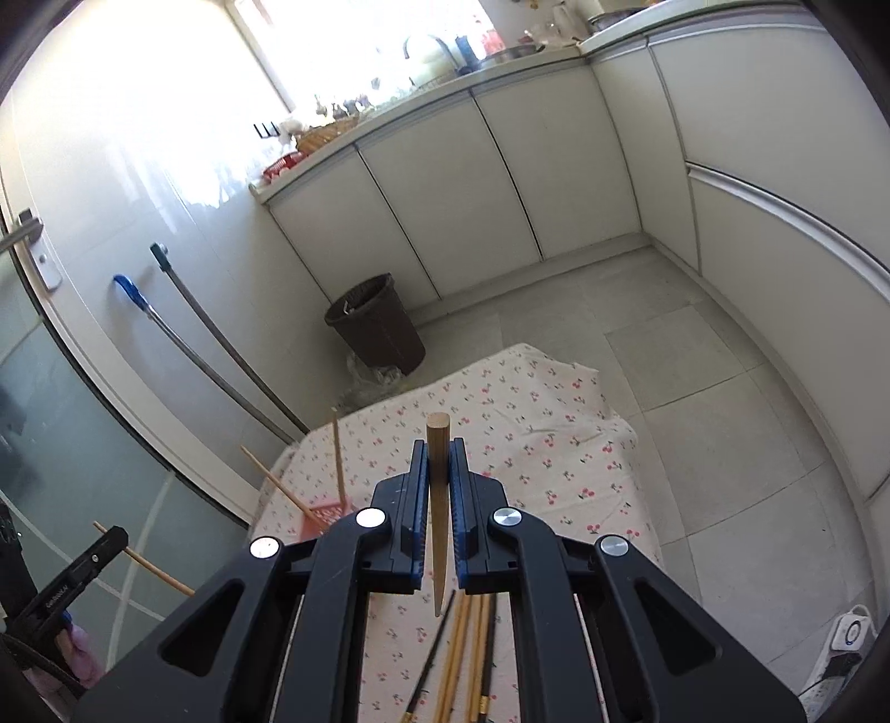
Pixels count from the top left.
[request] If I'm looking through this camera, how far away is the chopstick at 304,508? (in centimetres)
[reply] 36.5 centimetres
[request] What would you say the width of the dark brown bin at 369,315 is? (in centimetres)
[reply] 21.1 centimetres
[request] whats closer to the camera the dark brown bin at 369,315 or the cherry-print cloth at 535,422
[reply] The cherry-print cloth
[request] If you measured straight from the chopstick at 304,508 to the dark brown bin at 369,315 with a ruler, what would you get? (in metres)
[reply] 0.709 metres
